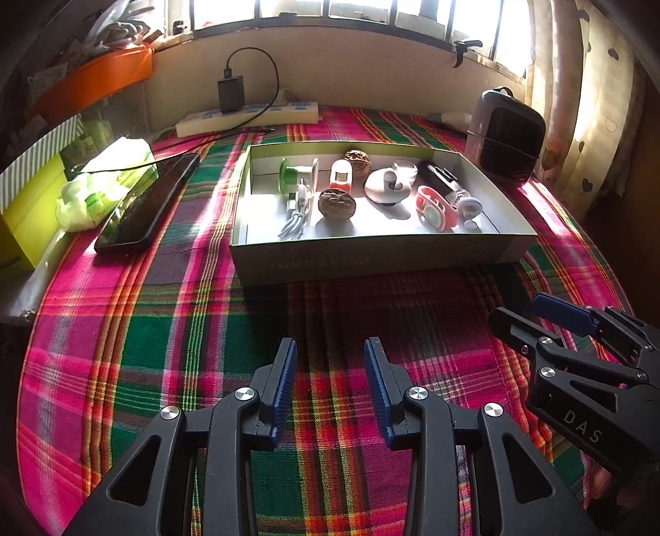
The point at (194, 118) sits 34.0 cm from the camera.
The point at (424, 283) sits 16.7 cm from the camera.
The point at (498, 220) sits 21.1 cm from the camera.
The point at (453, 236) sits 14.8 cm from the camera.
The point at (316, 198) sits 21.5 cm from the camera.
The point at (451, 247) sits 15.6 cm from the camera.
